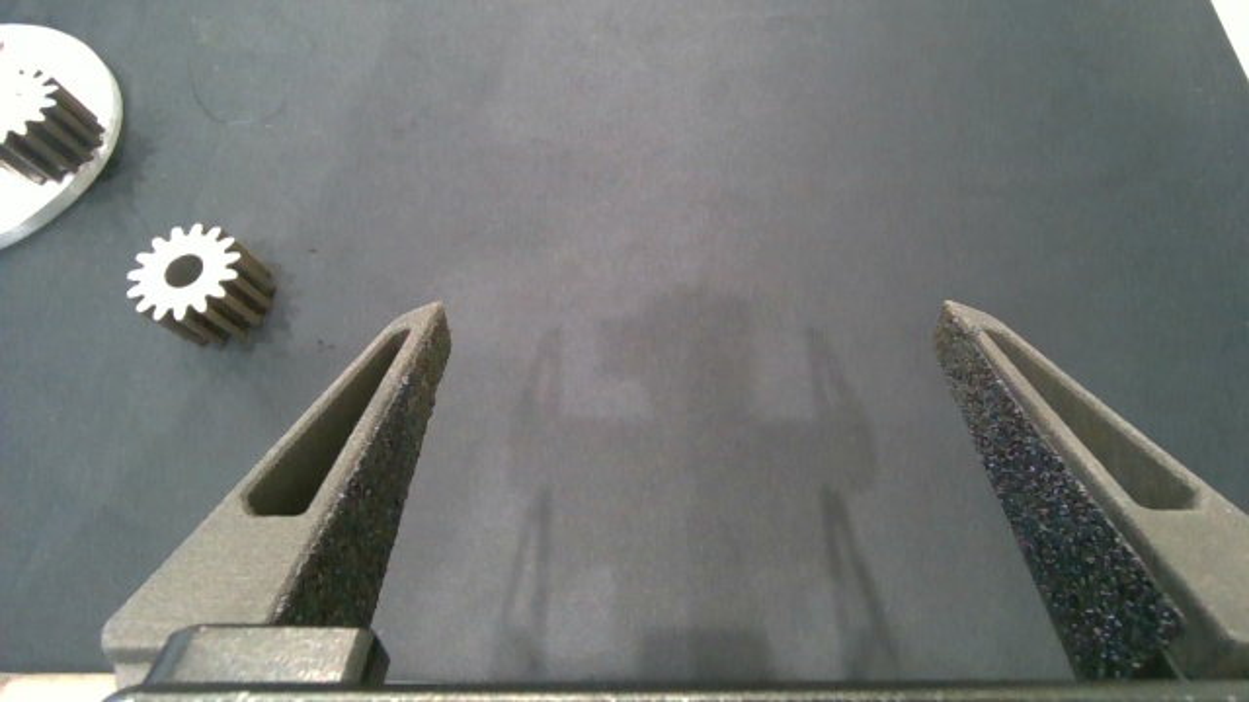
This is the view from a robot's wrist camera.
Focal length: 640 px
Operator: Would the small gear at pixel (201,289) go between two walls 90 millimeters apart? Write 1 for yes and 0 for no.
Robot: 1
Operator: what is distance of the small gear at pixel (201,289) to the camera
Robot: 234 millimeters
